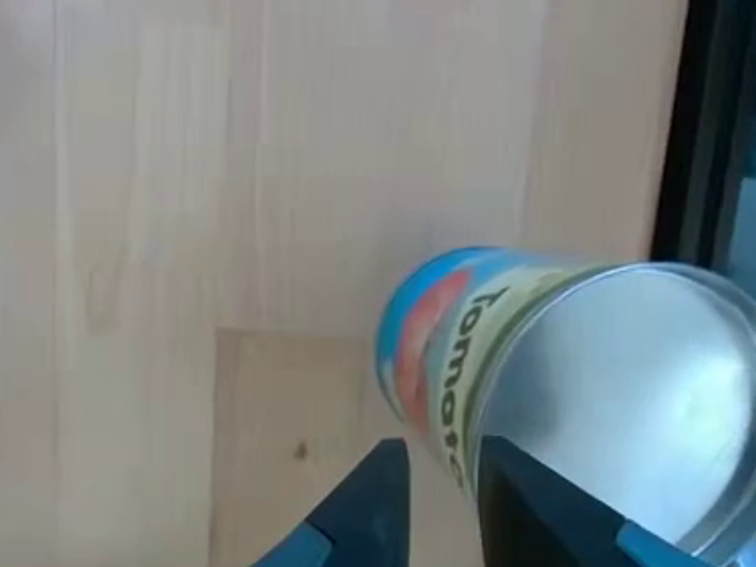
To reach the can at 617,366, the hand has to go right.
